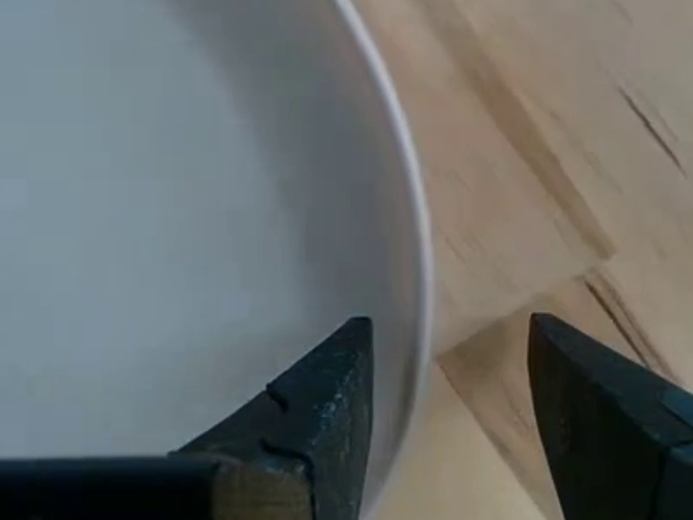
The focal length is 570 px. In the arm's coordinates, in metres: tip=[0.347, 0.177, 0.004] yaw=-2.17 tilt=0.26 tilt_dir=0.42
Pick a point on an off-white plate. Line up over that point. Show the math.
Off-white plate: pixel (128, 199)
Spot straight below the gripper: (462, 321)
Gap right in the picture ≈ -0.073 m
Gap up in the picture ≈ 0.024 m
Picture right, in the arm's axes = (cos(yaw), sin(yaw)) = (cos(-2.17), sin(-2.17)) = (-0.564, -0.826)
Picture up, in the arm's axes = (-sin(yaw), cos(yaw)) = (0.826, -0.564)
Move = gap right × picture right + gap up × picture up = -0.073 × (-0.564, -0.826) + 0.024 × (0.826, -0.564) = (0.061, 0.047) m
Target = tip + move = (0.347, 0.177) + (0.061, 0.047) = (0.408, 0.224) m
Distance to move = √(0.061² + 0.047²) = 0.077 m
Already lined up (within 0.02 m)? 0.077 ≥ 0.02, so no
